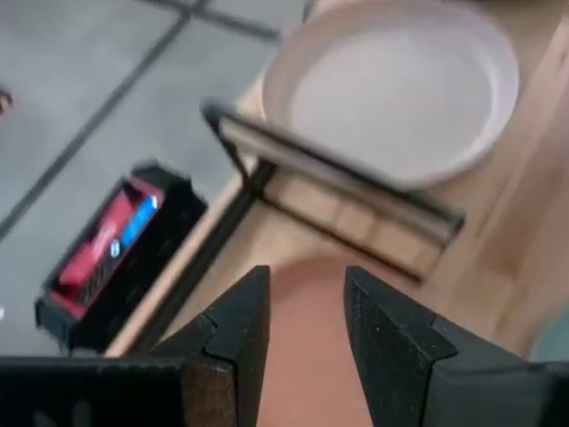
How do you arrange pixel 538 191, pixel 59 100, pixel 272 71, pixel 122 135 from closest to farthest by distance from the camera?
pixel 272 71 → pixel 538 191 → pixel 122 135 → pixel 59 100

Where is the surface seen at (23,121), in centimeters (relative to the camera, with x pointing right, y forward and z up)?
(-130.5, 187.5, 45.8)

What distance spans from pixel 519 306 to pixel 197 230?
0.34 metres

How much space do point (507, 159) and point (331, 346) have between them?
0.919 feet

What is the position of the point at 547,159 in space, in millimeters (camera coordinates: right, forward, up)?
(283, 416, 58)

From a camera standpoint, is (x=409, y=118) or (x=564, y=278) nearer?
(x=409, y=118)

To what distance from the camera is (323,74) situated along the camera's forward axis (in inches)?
12.87

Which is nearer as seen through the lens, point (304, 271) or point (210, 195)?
point (304, 271)

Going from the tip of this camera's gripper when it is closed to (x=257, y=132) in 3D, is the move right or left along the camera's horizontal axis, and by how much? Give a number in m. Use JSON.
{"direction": "left", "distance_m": 0.028}

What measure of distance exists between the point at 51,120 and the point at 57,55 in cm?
46.5

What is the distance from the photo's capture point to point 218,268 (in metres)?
0.43

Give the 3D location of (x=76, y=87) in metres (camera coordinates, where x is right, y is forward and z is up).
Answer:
(-1.053, 1.911, 0.638)

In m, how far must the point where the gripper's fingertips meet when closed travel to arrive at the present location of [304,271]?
0.29

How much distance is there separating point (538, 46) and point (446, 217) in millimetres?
396

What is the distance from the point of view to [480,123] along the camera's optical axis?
11.06 inches

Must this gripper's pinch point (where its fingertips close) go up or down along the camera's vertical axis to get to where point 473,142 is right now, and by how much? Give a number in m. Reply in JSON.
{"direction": "up", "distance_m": 0.070}

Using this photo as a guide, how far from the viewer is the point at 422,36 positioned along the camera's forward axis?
0.32m

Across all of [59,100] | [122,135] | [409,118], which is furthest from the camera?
[59,100]

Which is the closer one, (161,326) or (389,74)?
(389,74)

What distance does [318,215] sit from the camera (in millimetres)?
436

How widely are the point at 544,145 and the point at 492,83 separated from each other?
0.606ft

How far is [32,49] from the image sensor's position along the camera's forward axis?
6.916ft

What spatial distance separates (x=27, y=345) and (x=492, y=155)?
159.5 cm

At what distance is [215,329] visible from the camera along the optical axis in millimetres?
67

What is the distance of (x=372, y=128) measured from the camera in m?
0.29

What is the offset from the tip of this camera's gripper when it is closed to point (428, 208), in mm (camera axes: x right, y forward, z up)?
(78, 122, 23)

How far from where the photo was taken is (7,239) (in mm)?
1587
